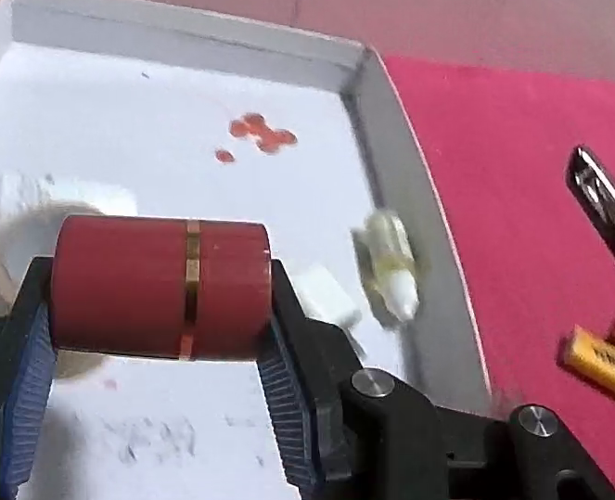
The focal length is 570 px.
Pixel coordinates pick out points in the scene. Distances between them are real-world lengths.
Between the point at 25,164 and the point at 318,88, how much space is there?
20.9 centimetres

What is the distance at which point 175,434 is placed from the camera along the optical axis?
0.669 ft

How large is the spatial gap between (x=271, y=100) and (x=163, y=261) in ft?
0.92

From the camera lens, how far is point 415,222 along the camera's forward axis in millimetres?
294

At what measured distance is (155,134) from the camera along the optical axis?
310 millimetres

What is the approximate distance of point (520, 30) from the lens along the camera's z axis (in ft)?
1.59

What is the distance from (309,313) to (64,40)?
0.821ft

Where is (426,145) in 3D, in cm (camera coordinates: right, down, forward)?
(8.3, -6.8, 38.2)

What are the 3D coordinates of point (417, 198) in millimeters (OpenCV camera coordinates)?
(58, -25, 296)

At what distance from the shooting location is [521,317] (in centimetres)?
30.1

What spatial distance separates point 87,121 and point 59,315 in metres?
0.23

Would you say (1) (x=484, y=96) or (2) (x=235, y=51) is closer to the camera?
(2) (x=235, y=51)

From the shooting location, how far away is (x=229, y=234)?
0.11 m

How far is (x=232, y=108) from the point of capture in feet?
1.14

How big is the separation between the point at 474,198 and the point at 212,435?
0.754 feet

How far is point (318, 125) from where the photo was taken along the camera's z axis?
1.186ft

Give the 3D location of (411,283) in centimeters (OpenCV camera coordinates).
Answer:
(5.0, 1.7, 26.9)

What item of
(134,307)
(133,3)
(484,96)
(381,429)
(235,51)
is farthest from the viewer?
(484,96)

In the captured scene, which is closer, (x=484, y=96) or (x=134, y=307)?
(x=134, y=307)

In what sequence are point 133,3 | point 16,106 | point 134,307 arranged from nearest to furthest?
point 134,307 < point 16,106 < point 133,3

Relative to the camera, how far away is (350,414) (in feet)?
0.28

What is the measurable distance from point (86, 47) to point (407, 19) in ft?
0.85

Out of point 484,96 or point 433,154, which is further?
point 484,96
